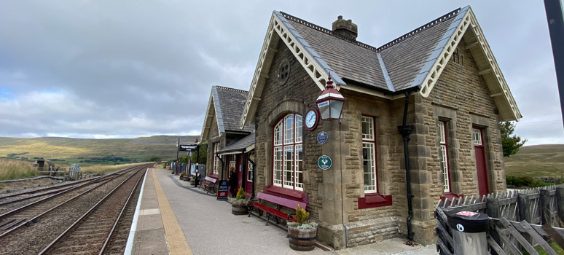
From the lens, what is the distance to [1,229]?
8188 mm

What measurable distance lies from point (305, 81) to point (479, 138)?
729 centimetres

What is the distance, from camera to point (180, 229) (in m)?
7.58

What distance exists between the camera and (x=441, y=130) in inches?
321

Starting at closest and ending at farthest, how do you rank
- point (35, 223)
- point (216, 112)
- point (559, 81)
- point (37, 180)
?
1. point (559, 81)
2. point (35, 223)
3. point (216, 112)
4. point (37, 180)

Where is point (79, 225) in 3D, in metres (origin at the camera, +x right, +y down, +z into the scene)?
(-6.95, 3.37, 8.66)

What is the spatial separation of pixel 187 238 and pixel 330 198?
389 centimetres

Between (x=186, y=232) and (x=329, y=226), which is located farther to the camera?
(x=186, y=232)

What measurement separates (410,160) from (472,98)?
4601 millimetres

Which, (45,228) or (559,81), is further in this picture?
(45,228)

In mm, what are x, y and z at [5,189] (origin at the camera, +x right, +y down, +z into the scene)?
(-18662, 4205, 17000)

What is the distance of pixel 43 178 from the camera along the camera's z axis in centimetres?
2411

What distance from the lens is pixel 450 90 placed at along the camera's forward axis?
329 inches

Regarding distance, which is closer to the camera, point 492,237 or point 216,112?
point 492,237

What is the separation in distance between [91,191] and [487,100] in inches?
937

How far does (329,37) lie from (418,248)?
24.7 ft

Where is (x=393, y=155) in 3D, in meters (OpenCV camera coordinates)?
(3.22, 0.81, 7.26)

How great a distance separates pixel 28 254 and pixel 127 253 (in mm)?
2744

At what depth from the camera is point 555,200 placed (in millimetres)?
6965

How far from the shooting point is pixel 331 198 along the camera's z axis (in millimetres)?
6195

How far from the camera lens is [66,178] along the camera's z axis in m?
27.3

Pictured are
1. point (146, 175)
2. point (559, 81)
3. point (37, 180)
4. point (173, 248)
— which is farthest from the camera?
point (146, 175)

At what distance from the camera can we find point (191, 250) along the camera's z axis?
5.70m
